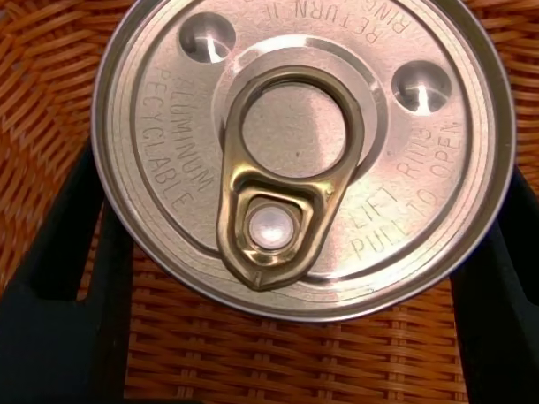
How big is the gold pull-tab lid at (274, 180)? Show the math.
Physical size ≈ 3.5 cm
Endpoints: (235, 275), (321, 70)
Size in the image = √((321 - 235)² + (275 - 70)²) = 222 px
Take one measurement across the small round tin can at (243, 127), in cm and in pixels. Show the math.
Physical size ≈ 7.0 cm
Endpoints: (92, 127), (513, 127)
Size in the image = 513 - 92 = 421 px
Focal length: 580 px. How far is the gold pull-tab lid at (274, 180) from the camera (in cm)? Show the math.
Depth = focal length · physical size / size in the image = 580 · 3.5 / 222 = 9.1 cm
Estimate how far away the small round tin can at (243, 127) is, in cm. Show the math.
Depth = focal length · physical size / size in the image = 580 · 7.0 / 421 = 9.6 cm
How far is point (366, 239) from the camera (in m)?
0.089
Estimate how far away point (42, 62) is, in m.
0.216
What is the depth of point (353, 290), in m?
0.087
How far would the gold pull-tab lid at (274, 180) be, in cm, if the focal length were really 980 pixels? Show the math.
Depth = focal length · physical size / size in the image = 980 · 3.5 / 222 = 15.5 cm
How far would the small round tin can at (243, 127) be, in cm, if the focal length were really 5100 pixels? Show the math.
Depth = focal length · physical size / size in the image = 5100 · 7.0 / 421 = 84.8 cm
